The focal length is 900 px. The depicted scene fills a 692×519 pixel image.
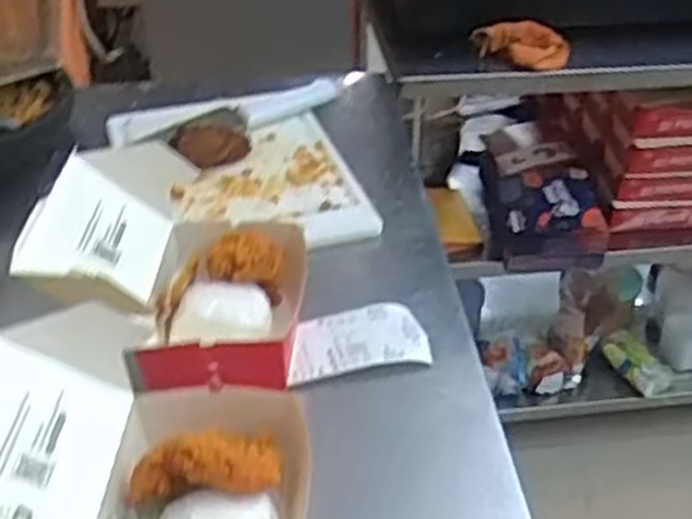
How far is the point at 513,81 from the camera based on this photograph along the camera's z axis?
1.308 m

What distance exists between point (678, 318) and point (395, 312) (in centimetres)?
114.2

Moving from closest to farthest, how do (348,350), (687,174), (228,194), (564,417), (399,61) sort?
(348,350)
(228,194)
(399,61)
(687,174)
(564,417)

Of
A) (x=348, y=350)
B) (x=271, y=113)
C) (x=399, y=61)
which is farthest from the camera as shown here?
(x=399, y=61)

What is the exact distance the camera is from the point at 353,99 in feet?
3.938

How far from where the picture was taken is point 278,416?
0.666m

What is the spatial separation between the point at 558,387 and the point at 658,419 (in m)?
0.224

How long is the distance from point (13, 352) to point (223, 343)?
0.155 metres

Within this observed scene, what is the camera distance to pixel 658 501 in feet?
5.904

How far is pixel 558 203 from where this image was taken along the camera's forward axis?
58.24 inches

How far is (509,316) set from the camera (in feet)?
7.232

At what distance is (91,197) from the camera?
31.24 inches

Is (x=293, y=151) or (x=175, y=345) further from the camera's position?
(x=293, y=151)

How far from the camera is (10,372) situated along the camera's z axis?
63.0cm

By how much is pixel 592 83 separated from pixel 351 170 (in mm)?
498

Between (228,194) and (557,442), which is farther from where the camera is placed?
(557,442)

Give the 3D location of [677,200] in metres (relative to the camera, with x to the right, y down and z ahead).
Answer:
(0.571, -0.103, 1.543)

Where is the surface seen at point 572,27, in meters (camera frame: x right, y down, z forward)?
(0.355, -0.364, 1.410)

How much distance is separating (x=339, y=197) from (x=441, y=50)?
0.438 meters

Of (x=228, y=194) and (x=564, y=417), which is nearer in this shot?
(x=228, y=194)

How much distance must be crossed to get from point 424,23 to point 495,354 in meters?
0.679

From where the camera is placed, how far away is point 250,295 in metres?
0.793

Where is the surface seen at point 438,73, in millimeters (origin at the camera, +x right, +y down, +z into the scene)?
(133, -269, 1305)
